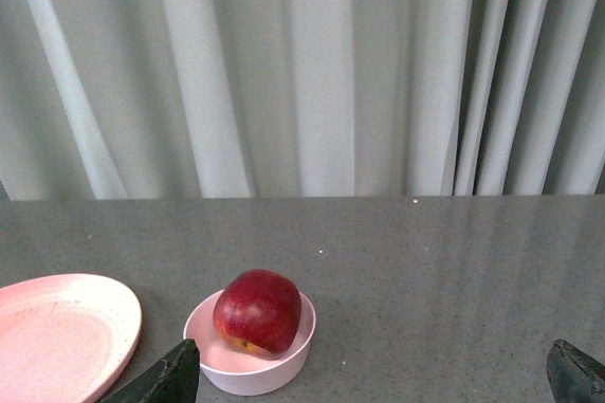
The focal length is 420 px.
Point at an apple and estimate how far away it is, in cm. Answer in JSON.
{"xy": [257, 310], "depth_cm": 36.5}
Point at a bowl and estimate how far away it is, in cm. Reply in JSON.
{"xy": [226, 376], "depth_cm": 34.5}
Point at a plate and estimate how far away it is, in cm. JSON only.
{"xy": [69, 326], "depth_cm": 45.4}
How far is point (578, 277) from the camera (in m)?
0.523
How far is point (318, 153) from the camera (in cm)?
69.2
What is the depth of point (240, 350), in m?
0.420
